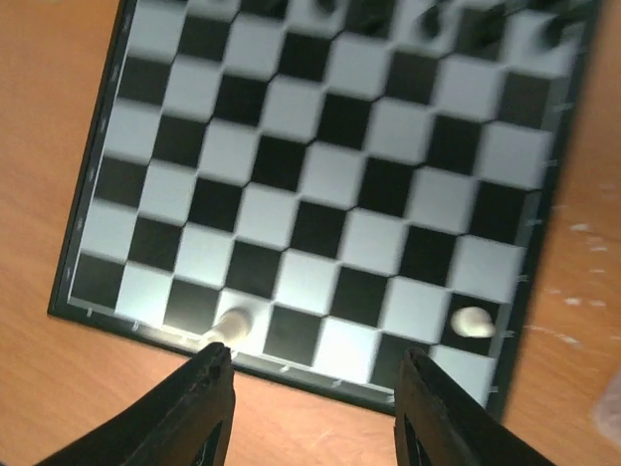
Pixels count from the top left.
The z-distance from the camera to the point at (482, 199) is 21.4 centimetres.
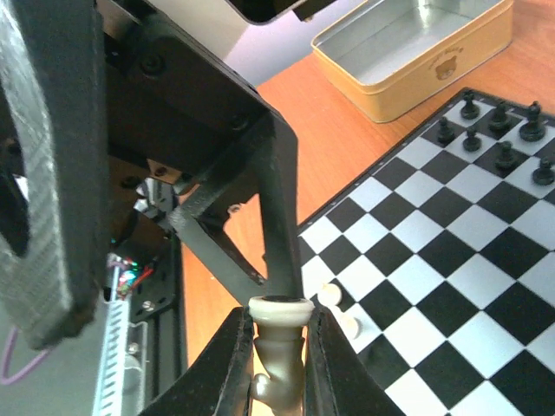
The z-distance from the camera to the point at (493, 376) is 21.1 centimetres.
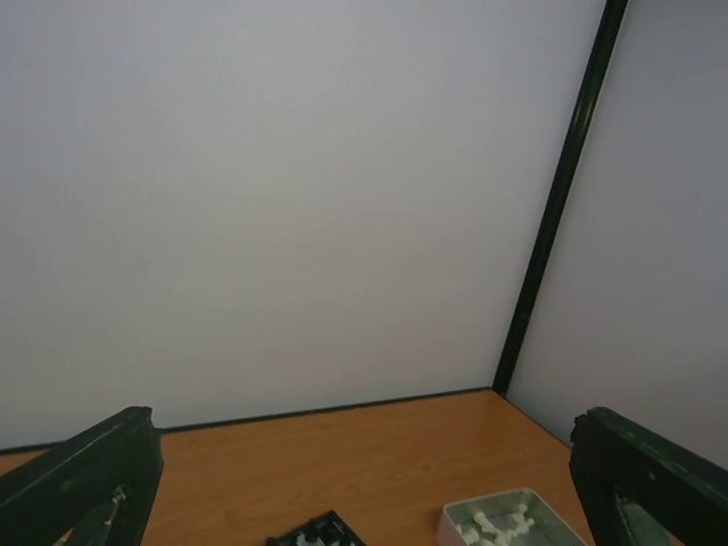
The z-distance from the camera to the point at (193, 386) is 76.5 centimetres.
